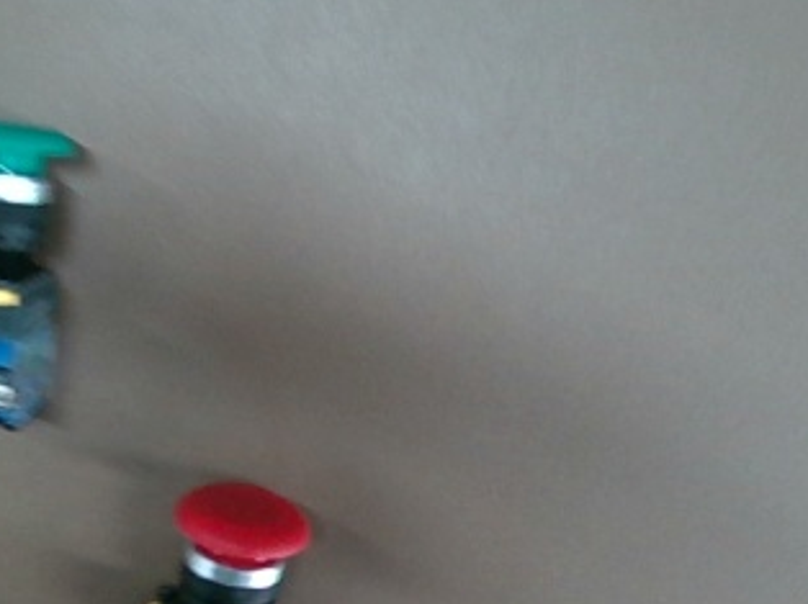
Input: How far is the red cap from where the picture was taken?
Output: 28.0 cm
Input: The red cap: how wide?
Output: 3.7 cm
